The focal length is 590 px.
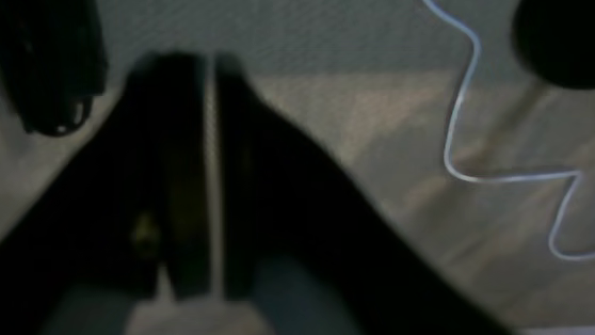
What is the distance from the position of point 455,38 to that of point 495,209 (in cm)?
35.2

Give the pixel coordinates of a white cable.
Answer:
(457, 104)

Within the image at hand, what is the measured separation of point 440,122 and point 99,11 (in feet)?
1.60

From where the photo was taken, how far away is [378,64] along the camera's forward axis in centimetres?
76.7

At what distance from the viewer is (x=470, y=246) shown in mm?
1063

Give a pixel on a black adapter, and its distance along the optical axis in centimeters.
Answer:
(37, 10), 55.4 centimeters

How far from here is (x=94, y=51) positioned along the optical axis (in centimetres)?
61.8

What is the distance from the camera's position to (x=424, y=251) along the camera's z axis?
1.05 m

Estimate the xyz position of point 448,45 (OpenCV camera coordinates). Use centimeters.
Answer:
(18.5, -15.5, 76.8)

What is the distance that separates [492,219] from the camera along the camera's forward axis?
1023mm

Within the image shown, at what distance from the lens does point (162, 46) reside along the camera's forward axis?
682 millimetres

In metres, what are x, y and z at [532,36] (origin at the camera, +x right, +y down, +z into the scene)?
(0.286, -0.163, 0.771)

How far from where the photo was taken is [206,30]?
0.68 meters

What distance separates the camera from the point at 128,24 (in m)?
0.65

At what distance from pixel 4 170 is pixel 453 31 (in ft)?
2.02

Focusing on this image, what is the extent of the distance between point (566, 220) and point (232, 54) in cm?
66.9

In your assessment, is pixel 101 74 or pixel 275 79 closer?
pixel 101 74
